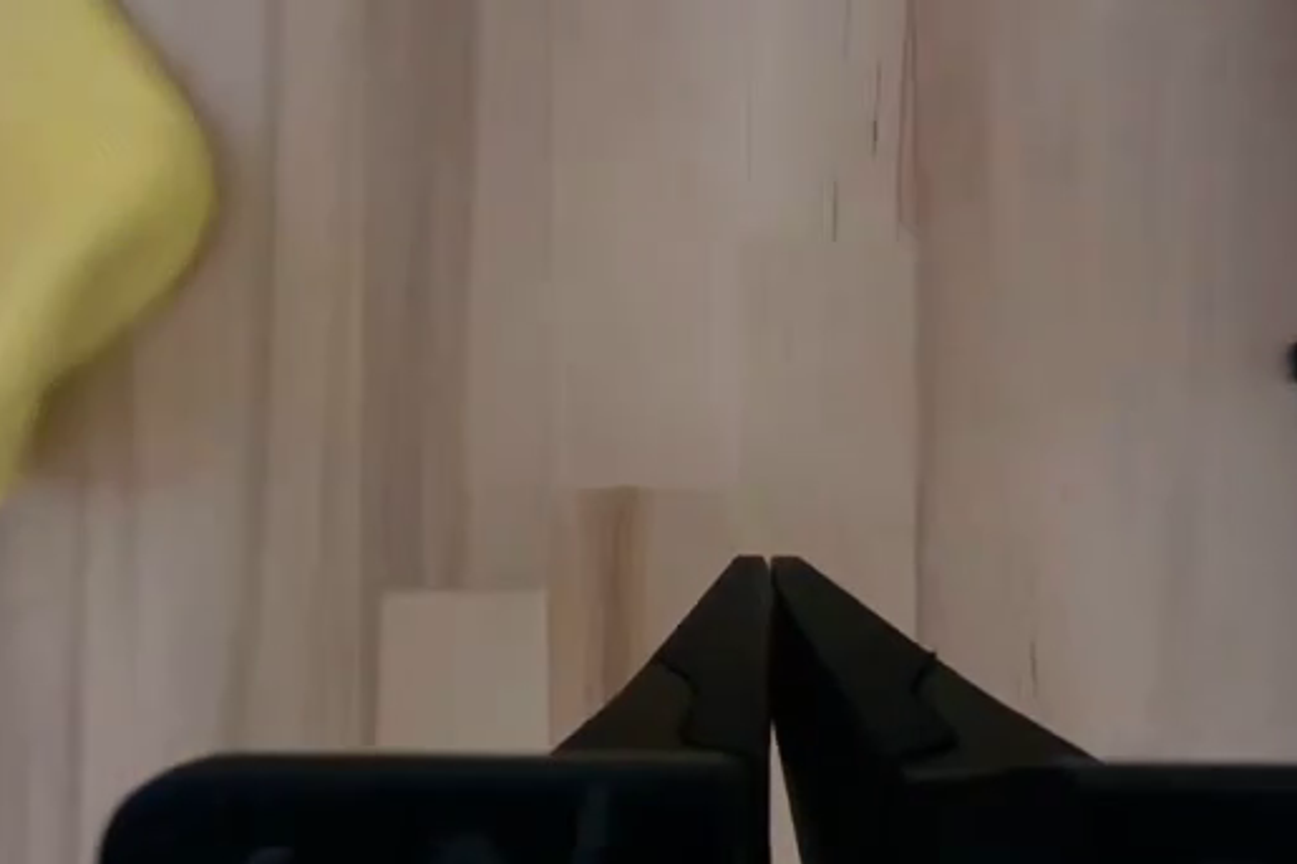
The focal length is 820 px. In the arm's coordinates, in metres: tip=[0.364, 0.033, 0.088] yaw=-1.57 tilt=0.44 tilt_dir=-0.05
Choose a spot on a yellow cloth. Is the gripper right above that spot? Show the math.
Yellow cloth: at (51, 162)
Spot straight below the gripper: (737, 571)
Offset right in the image ≈ -0.151 m
Offset up in the image ≈ 0.091 m
Image right, in the arm's axes = (cos(yaw), sin(yaw)) = (cos(-1.57), sin(-1.57)) = (0.001, -1.000)
Image up, in the arm's axes = (-sin(yaw), cos(yaw)) = (1.000, 0.001)
Move = offset right * image right + offset up * image up = -0.151 * (0.001, -1.000) + 0.091 * (1.000, 0.001) = (0.091, 0.151) m
Goal = tip + move = (0.364, 0.033) + (0.091, 0.151) = (0.455, 0.184) m
Distance to move = sqrt(0.091^2 + 0.151^2) = 0.176 m
Lined up (within 0.02 m)? 0.176 >= 0.02, so no
